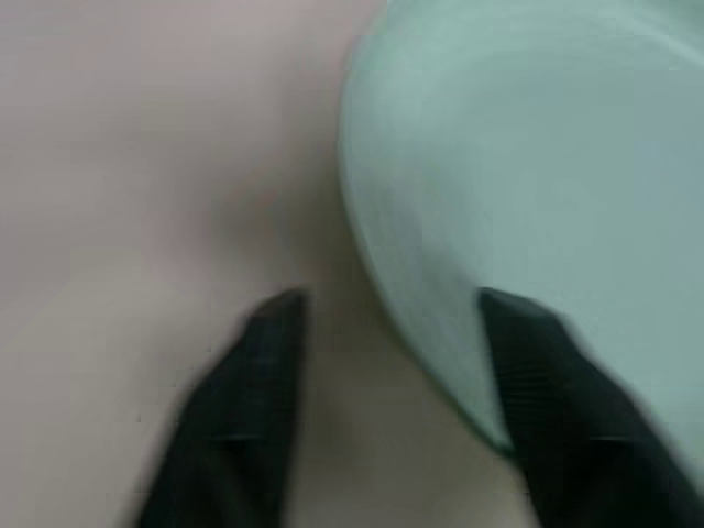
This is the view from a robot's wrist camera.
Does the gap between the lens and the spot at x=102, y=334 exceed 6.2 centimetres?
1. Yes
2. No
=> 1
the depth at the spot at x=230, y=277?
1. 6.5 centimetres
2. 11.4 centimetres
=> 2
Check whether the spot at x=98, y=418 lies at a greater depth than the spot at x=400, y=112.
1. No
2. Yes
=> 1
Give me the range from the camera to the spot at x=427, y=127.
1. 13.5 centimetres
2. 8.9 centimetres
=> 1
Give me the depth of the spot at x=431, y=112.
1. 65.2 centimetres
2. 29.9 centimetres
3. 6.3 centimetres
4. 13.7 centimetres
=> 4
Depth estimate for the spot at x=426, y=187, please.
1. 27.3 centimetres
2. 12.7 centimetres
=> 2
